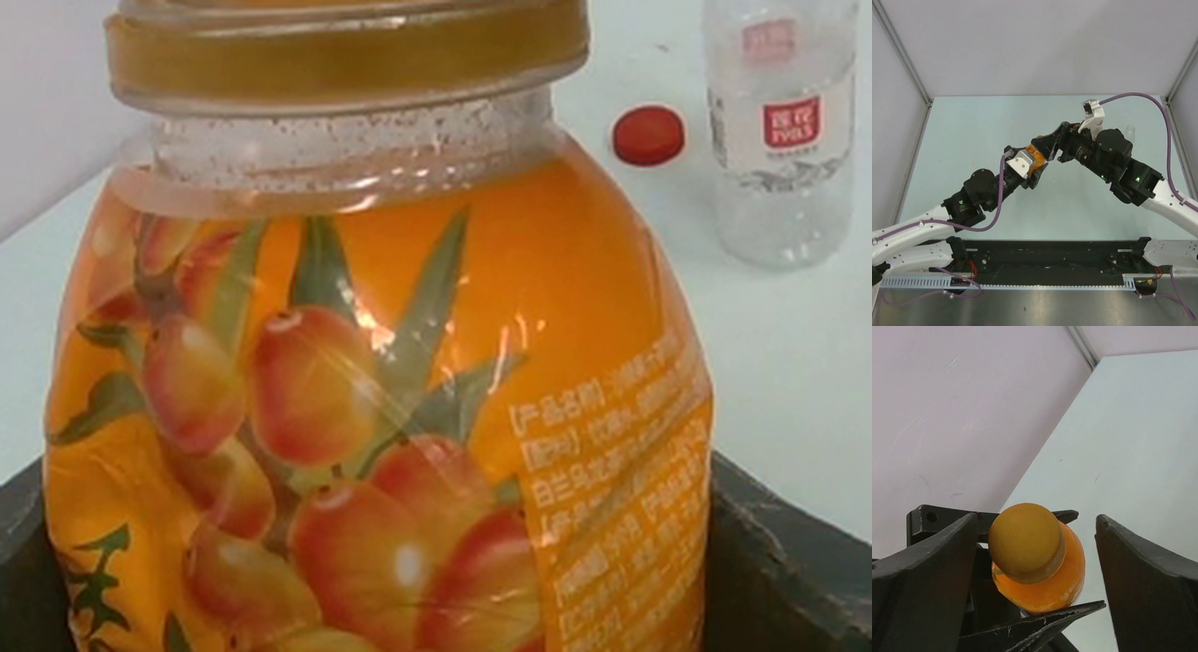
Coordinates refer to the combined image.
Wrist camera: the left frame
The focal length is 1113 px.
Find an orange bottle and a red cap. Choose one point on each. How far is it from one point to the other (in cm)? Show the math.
Orange bottle: pixel (388, 560), depth ≈ 8.4 cm
Red cap: pixel (646, 134), depth ≈ 62.6 cm
Offset across the image ≈ 18.1 cm
Depth offset = 62.6 - 8.4 = 54.2 cm
Straight-line distance = √(offset across the image² + depth offset²) = √(18.1² + 54.2²) = 57.1 cm
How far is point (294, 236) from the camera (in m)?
0.09
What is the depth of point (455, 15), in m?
0.08
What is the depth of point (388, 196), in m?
0.09
